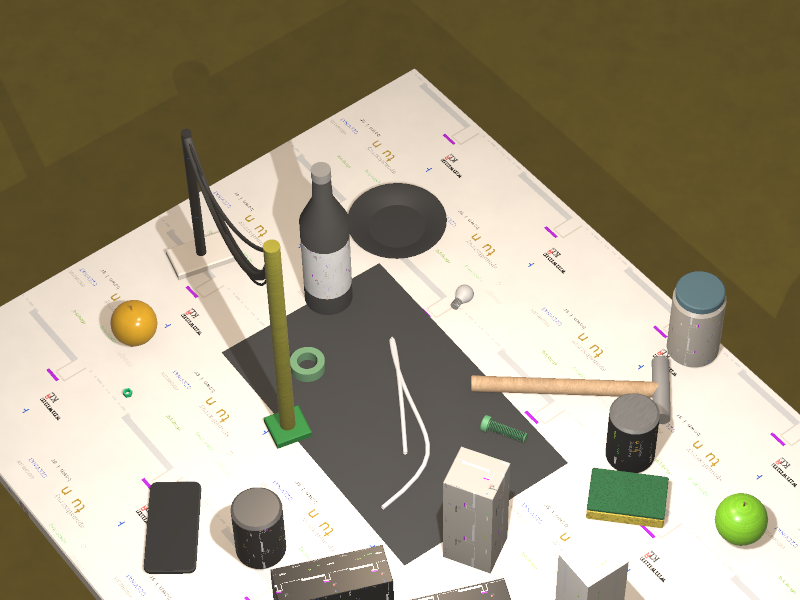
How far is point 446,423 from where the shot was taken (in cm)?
347.4

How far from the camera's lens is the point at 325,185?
11.176ft

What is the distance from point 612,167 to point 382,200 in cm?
140.2

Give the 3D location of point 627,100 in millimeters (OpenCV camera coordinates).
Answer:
(515, -451, 5176)

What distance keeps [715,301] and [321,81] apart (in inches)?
77.95

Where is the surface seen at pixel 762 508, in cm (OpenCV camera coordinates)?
(52.3, 30.1, 329.8)

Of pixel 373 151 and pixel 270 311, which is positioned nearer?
pixel 270 311

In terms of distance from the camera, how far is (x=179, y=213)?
3746 millimetres

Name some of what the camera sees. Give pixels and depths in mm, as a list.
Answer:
- box (475,509): 3192 mm

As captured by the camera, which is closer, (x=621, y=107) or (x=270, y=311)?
(x=270, y=311)

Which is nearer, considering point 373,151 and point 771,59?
point 373,151

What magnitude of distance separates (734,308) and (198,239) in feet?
5.09

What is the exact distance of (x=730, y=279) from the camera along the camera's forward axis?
190.78 inches

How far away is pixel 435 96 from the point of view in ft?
12.81

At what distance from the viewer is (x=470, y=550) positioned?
328.0 centimetres

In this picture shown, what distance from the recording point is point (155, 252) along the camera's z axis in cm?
369.5

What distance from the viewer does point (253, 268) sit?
3297 mm

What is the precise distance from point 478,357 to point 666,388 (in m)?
0.30
